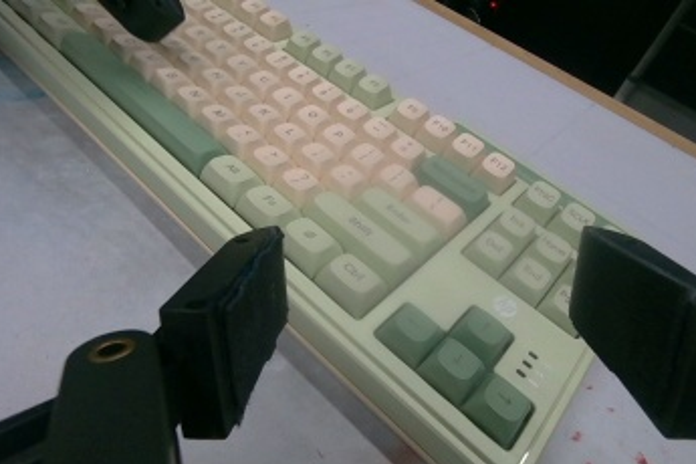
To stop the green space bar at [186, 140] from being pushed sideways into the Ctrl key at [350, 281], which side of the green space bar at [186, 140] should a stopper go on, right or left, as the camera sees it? right
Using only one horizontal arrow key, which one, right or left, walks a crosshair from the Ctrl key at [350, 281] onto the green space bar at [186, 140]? left
